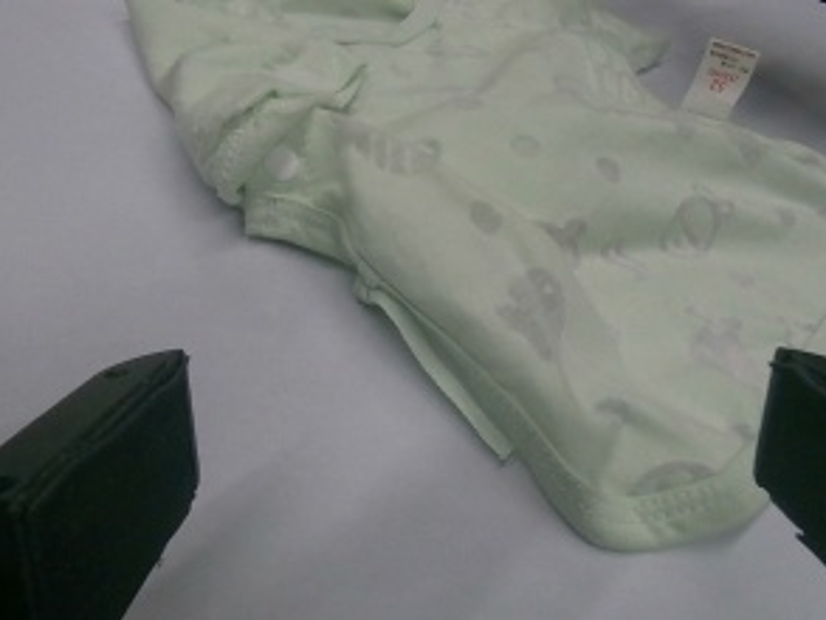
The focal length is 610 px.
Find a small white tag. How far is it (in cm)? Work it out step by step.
Pixel: (728, 60)
Opposite edges: (699, 70), (743, 89)
Size in the image = √((743 − 699)² + (89 − 70)²) = 48 px
Real size ≈ 1.9 cm
Distance = focal length × real size / size in the image = 610 × 1.9 / 48 = 24.1 cm
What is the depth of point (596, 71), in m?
0.25
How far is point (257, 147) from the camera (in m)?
0.15
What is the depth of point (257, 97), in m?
0.16
